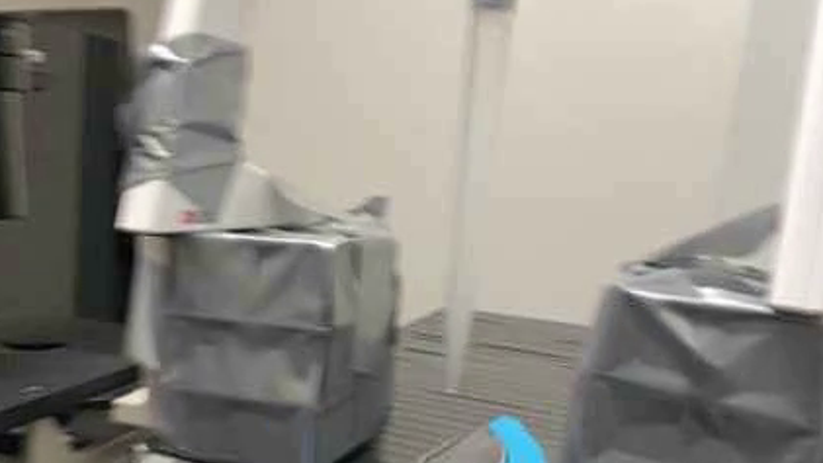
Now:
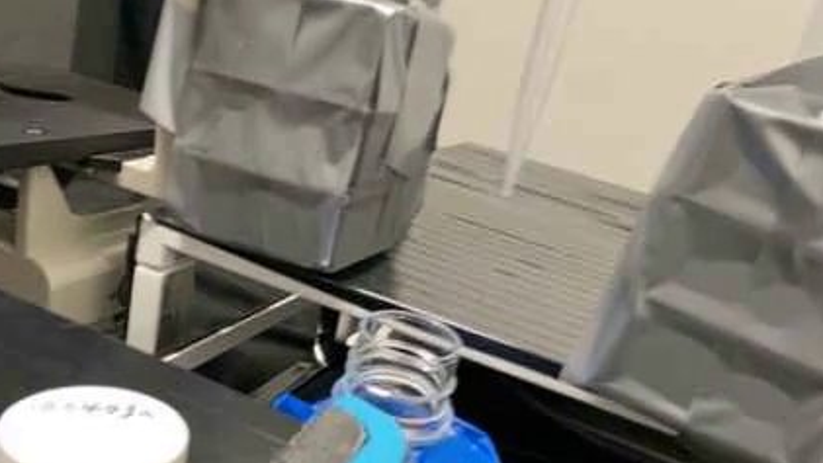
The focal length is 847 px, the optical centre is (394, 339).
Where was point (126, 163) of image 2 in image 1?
[118, 400]
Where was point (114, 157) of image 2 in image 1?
[107, 396]
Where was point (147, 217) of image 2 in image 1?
[142, 447]
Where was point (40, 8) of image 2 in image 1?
[38, 246]
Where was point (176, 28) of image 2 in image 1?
[152, 282]
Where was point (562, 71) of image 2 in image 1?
[518, 231]
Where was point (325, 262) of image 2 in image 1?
out of view
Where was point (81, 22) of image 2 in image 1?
[76, 250]
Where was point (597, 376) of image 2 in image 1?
out of view
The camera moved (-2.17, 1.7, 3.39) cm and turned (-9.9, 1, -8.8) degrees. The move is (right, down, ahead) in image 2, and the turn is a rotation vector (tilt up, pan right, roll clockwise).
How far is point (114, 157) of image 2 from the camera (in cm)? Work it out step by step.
Same point in image 1: (107, 396)
Lens distortion: small
Without the rotation = (107, 396) rotated by (9.9, -1, 8.8) degrees = (94, 203)
Disparity in y = 203 - 157 = 46 px
Pixels from centre = 203 - 339 = -136 px
Depth = (focal length * move down - pixels from centre * move ahead) / disparity = (847 * 1.7 - (-136) * 3.39) / 46 = (1439.9 - (-461.04)) / 46 = 1900.94 / 46 = 41.3 cm
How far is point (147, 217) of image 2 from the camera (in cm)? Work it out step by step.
Same point in image 1: (142, 447)
Lens distortion: small
Without the rotation = (142, 447) rotated by (9.9, -1, 8.8) degrees = (124, 260)
Disparity in y = 260 - 217 = 43 px
Pixels from centre = 260 - 339 = -79 px
Depth = (focal length * move down - pixels from centre * move ahead) / disparity = (847 * 1.7 - (-79) * 3.39) / 43 = (1439.9 - (-267.81)) / 43 = 1707.71 / 43 = 39.7 cm
